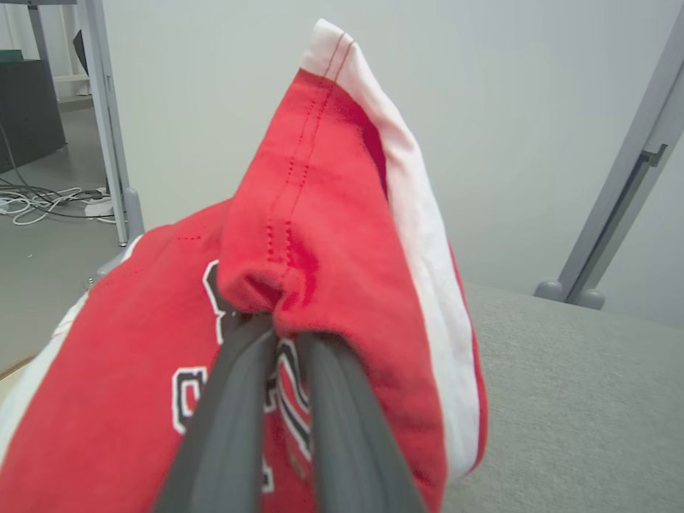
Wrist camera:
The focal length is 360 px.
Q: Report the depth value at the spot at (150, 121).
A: around 29.9 inches
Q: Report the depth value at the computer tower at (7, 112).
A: around 56.1 inches
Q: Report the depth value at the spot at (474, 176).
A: around 25.7 inches
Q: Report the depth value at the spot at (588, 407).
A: around 11.2 inches
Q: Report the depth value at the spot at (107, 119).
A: around 34.8 inches
